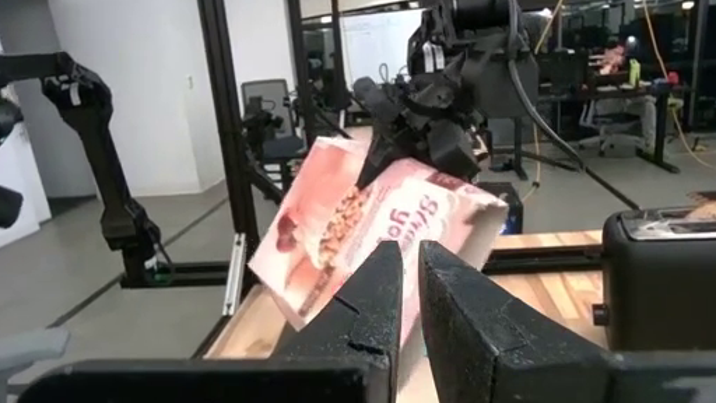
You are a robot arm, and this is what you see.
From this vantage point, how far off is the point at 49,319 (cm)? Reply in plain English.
The depth of the point at 49,319 is 253.4 cm.
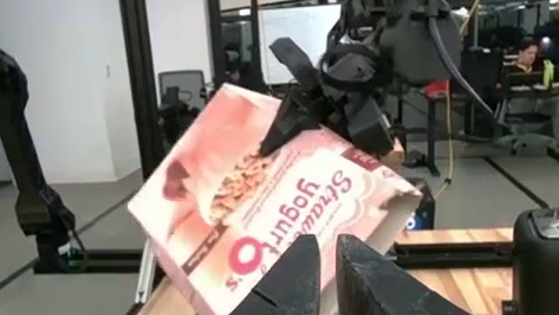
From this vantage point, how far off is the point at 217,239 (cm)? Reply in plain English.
The depth of the point at 217,239 is 45.2 cm.
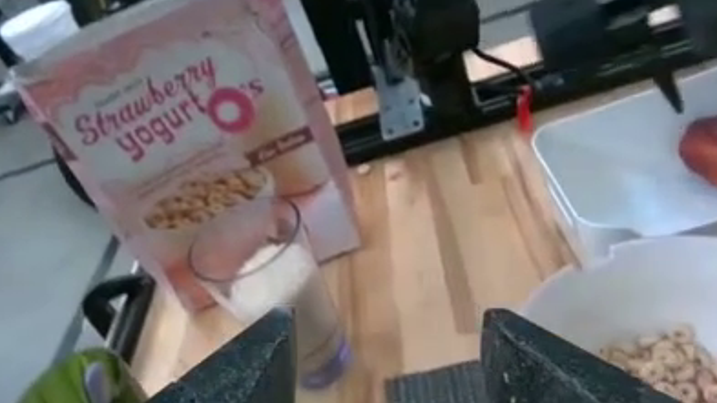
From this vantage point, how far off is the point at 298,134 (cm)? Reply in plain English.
The depth of the point at 298,134 is 51.6 cm.
